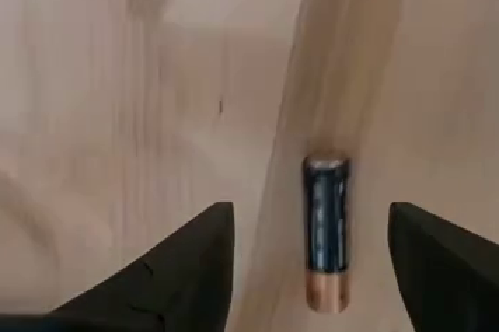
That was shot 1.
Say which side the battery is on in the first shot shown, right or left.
right

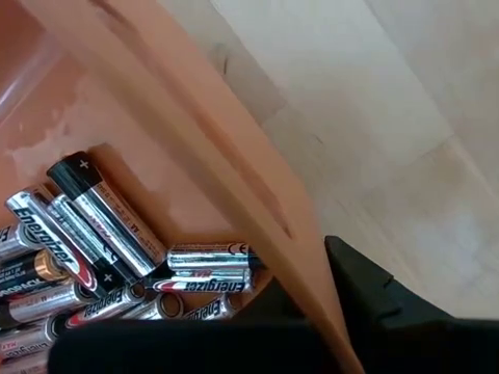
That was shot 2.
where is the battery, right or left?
left

